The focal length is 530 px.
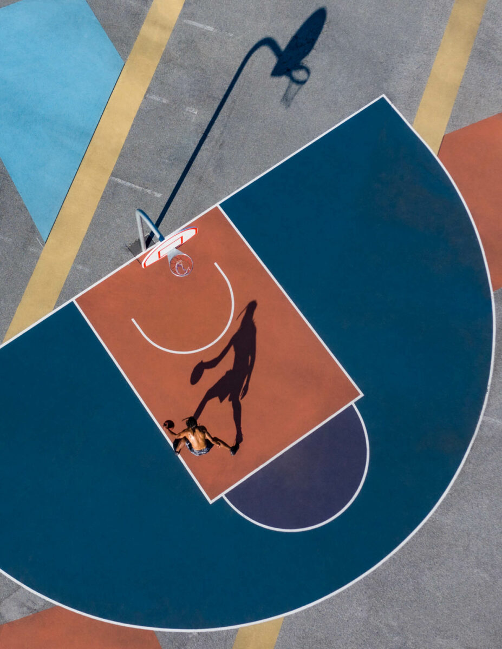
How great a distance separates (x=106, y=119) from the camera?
44.2ft

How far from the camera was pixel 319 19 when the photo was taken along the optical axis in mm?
13852

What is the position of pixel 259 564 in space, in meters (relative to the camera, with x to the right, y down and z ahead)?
(0.18, 5.44, 12.04)

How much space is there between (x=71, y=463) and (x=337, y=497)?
6161 mm

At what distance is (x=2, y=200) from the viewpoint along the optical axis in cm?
1323

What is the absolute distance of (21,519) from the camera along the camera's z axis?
39.9ft

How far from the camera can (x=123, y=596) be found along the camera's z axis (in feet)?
39.2

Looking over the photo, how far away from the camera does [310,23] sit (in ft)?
45.4

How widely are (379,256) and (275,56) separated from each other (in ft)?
19.3

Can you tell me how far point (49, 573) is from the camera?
39.5ft

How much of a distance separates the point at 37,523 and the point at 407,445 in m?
8.68

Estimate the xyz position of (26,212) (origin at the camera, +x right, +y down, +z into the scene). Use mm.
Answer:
(-5547, -2767, 13180)

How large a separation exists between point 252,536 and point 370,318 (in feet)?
18.9

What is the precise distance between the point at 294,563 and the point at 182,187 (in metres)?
9.30

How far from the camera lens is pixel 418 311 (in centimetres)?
1277

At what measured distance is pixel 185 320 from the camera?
41.5 feet

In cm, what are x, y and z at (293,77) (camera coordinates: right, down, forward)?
(108, -635, 1367)

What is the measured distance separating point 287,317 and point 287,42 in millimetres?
7203
